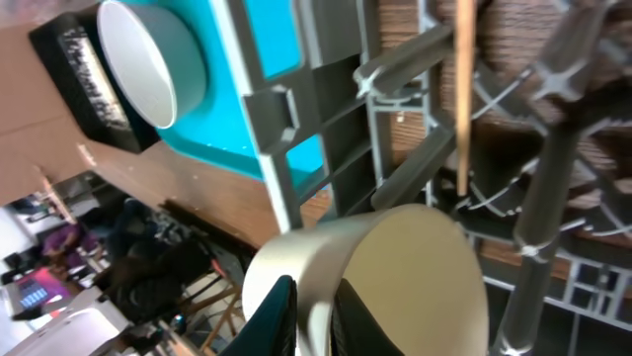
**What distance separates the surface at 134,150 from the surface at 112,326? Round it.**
24 centimetres or so.

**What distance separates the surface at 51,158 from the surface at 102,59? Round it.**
58 centimetres or so.

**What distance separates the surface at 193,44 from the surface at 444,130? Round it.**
24 centimetres or so.

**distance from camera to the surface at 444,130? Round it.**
18 centimetres.

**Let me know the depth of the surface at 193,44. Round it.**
Depth: 29 centimetres.

